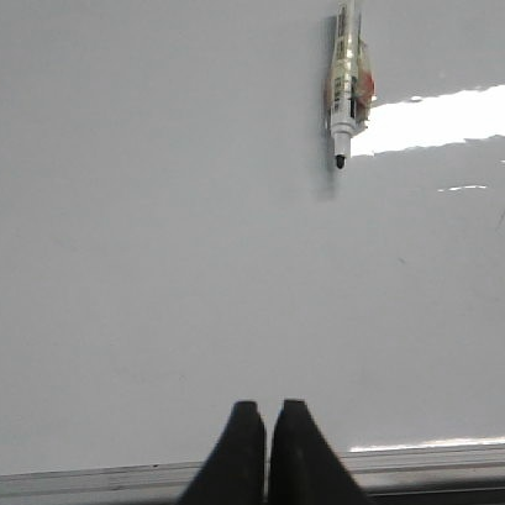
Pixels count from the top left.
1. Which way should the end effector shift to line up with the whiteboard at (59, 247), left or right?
From what I can see, left.
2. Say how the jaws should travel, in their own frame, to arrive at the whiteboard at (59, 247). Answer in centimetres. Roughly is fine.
Go 12 cm to the left, 4 cm down and 25 cm forward.
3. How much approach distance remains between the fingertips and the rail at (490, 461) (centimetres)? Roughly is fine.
Estimated 16 cm.
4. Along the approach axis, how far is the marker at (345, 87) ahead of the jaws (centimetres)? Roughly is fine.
The marker at (345, 87) is 28 cm ahead.
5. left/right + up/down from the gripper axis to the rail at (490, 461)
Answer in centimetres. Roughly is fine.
Aligning the claw with the rail at (490, 461) in the gripper's own frame takes 11 cm to the right and 13 cm down.
